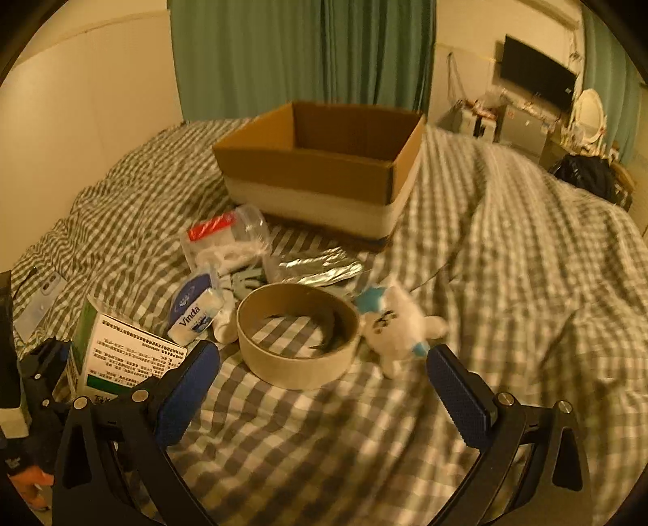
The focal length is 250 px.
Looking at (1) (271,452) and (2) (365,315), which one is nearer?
(1) (271,452)

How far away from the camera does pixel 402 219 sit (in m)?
0.30

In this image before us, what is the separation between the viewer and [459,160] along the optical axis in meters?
0.38

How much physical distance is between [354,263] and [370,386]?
0.12m

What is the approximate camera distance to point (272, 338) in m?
0.18

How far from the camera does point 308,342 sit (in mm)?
179

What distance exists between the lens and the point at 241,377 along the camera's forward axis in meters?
0.14

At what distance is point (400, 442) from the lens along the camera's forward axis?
11.8 centimetres

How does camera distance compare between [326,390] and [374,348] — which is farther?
[374,348]

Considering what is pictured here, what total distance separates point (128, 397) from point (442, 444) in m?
0.17

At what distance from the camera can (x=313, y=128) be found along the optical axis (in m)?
0.36

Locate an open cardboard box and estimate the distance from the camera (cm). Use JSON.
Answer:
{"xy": [320, 170], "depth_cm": 21.3}

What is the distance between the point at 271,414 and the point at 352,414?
1.90 inches

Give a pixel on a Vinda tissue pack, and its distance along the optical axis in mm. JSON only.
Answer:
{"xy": [195, 310], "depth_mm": 156}

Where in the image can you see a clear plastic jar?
[227, 239]

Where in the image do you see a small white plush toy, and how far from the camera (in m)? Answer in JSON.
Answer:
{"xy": [399, 324], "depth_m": 0.158}

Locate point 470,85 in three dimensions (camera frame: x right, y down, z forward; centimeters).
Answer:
(116.6, -147.1, 130.6)

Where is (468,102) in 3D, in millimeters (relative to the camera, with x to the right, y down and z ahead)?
(1091, -1271, 1322)

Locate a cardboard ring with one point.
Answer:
(298,340)

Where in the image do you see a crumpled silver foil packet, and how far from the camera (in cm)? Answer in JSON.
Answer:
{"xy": [320, 267], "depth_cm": 23.4}

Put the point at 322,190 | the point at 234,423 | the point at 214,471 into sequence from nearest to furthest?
the point at 214,471 → the point at 234,423 → the point at 322,190

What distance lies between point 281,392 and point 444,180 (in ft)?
1.22

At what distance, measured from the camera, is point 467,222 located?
0.910 feet
